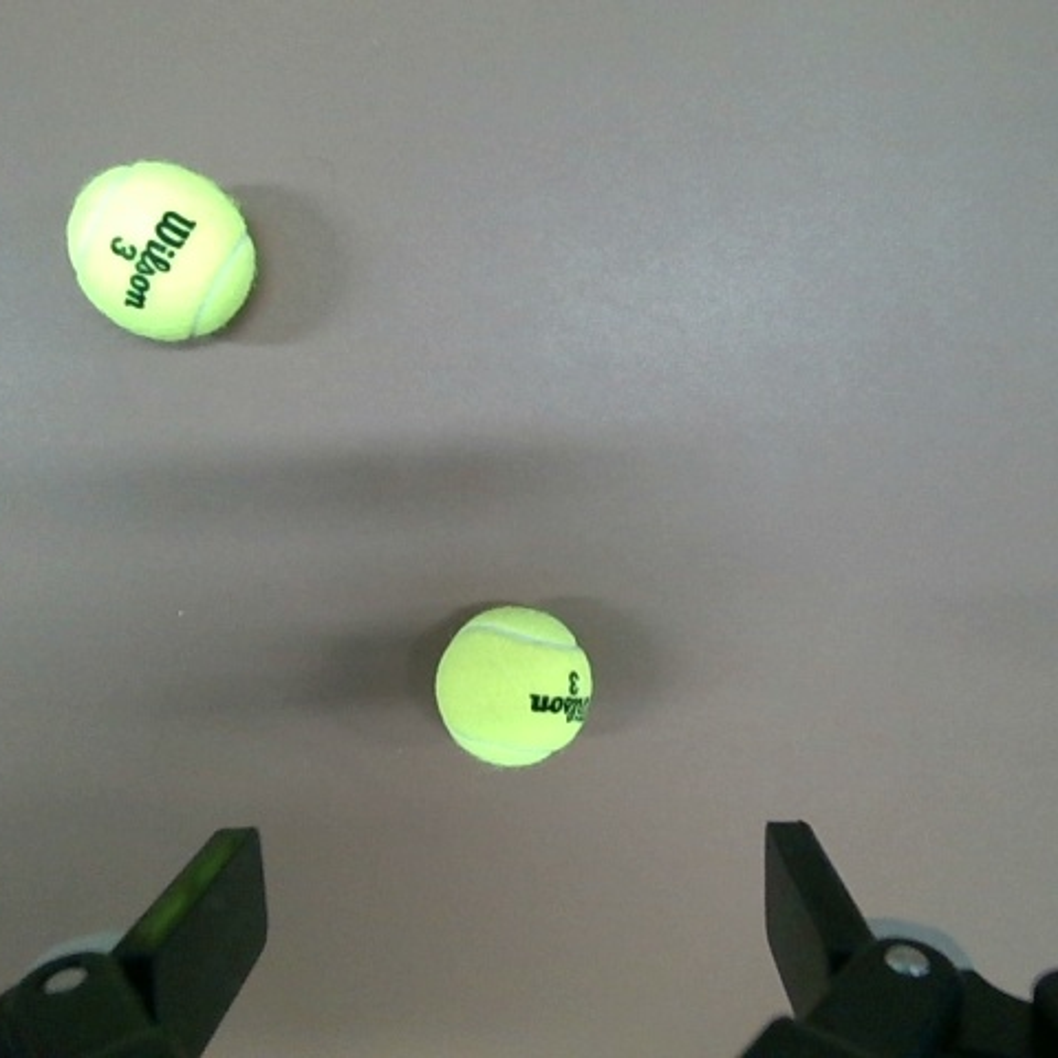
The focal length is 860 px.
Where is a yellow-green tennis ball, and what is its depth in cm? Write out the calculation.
Pixel: (162, 254)
Opposite edges: (100, 310), (220, 190)
Span in the image = sqrt((220 - 100)^2 + (310 - 190)^2) = 170 px
True span: about 6.6 cm
Depth = focal length * true span / span in the image = 860 * 6.6 / 170 = 33.4 cm
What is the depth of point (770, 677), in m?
0.411
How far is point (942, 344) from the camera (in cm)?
38.4
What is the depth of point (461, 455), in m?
0.390
